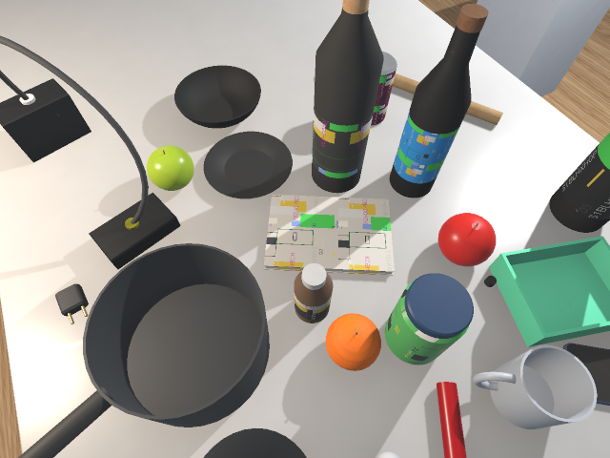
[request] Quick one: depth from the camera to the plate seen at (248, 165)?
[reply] Looking through the camera, the plate seen at (248, 165) is about 70.5 centimeters away.
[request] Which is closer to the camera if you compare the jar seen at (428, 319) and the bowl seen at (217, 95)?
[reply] Of the jar seen at (428, 319) and the bowl seen at (217, 95), the shallower in depth is the jar.
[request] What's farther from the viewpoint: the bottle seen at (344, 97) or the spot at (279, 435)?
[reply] Given the bottle seen at (344, 97) and the spot at (279, 435), the farther one from the lens is the bottle seen at (344, 97).
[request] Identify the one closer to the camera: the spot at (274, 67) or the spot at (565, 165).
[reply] From the camera's viewpoint, the closer of the spot at (274, 67) and the spot at (565, 165) is the spot at (565, 165).
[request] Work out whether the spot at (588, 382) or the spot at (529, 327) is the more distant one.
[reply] For the spot at (588, 382) versus the spot at (529, 327), the deeper object is the spot at (529, 327).
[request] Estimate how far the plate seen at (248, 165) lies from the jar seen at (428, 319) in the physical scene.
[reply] In the real scene, the jar seen at (428, 319) and the plate seen at (248, 165) are separated by 42.2 centimeters, point to point.
